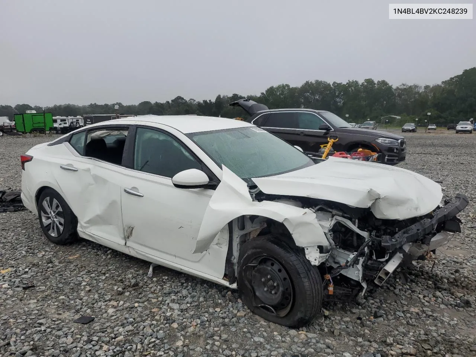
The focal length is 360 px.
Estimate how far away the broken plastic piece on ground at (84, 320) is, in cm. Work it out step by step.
Edges: (74, 320), (94, 320)
Real span ~ 16.5 cm
Span in pixels = 94 - 74 = 20 px
Distance = focal length * real span / span in pixels = 360 * 16.5 / 20 = 297.0 cm
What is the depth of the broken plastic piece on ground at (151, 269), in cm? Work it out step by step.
Edges: (154, 263), (147, 277)
Real span ~ 16.0 cm
Span in pixels = sqrt((154 - 147)**2 + (277 - 263)**2) = 16 px
Distance = focal length * real span / span in pixels = 360 * 16.0 / 16 = 360.0 cm
